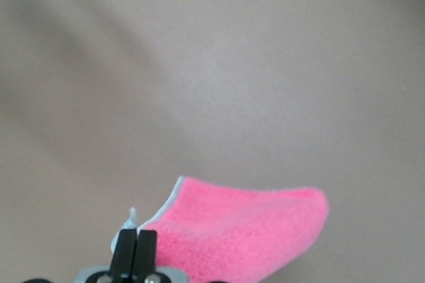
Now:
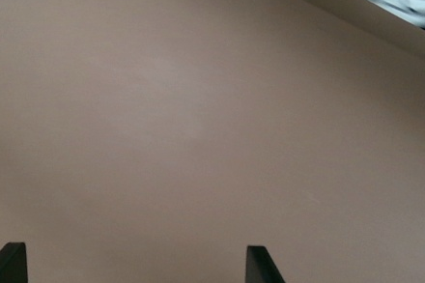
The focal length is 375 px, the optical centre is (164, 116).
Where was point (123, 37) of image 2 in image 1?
[331, 30]
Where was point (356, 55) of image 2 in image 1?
out of view
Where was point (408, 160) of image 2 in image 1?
out of view
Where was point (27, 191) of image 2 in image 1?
[200, 150]
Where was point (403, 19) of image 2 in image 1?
out of view
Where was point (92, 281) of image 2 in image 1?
hidden
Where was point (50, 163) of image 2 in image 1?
[230, 130]
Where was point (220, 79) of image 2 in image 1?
[422, 99]
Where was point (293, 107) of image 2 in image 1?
out of view
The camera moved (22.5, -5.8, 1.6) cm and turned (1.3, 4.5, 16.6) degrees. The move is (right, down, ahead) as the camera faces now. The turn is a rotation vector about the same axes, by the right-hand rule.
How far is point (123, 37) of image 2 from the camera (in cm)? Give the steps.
Same point in image 1: (331, 30)
Lens distortion: small
Without the rotation = (331, 30) rotated by (-1.3, -4.5, -16.6) degrees = (267, 3)
Disparity in x = 267 - 123 = 144 px
Pixels from centre = 267 - 164 = 103 px
Depth = (focal length × move right - pixels from centre × move ahead) / disparity = (375 × 22.5 - 103 × 1.6) / 144 = (8437.5 - 164.8) / 144 = 8272.7 / 144 = 57.4 cm
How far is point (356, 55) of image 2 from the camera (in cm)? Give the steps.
Same point in image 1: out of view, so can't triangulate
Depth ≈ 52.5 cm
